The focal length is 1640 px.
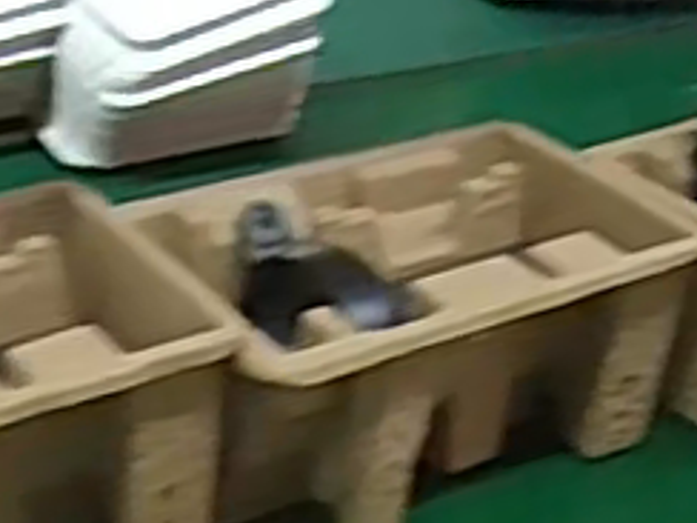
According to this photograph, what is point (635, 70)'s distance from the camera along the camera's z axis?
1135 millimetres

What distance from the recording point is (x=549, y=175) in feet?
2.39

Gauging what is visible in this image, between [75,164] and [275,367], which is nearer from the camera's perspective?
[275,367]

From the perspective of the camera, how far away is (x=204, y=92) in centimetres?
95.9

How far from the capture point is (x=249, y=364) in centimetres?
57.9

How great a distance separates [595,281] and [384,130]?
1.941ft

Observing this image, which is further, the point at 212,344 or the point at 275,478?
the point at 275,478

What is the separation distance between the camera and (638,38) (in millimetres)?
1172

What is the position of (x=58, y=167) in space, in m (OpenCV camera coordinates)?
(-0.166, -0.054, 0.946)

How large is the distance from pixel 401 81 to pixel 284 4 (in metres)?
0.28

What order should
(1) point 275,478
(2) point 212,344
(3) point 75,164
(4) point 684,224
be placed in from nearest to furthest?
(2) point 212,344 → (1) point 275,478 → (4) point 684,224 → (3) point 75,164

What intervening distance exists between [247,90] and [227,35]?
0.03 m

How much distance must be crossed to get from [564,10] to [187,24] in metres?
0.36

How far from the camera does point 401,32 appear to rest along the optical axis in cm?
127.2

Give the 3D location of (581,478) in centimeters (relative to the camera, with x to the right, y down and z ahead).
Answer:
(10.4, 9.7, 73.0)

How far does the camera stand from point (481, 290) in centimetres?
63.5

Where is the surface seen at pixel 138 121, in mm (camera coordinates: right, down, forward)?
(-120, -80, 943)

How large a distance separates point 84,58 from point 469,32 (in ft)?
1.27

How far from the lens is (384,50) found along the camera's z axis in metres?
1.26

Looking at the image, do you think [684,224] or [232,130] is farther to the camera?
[232,130]

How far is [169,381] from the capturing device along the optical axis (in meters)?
0.57

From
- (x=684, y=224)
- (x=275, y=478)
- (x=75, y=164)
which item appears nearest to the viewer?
(x=275, y=478)

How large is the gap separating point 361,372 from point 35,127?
1.355 ft
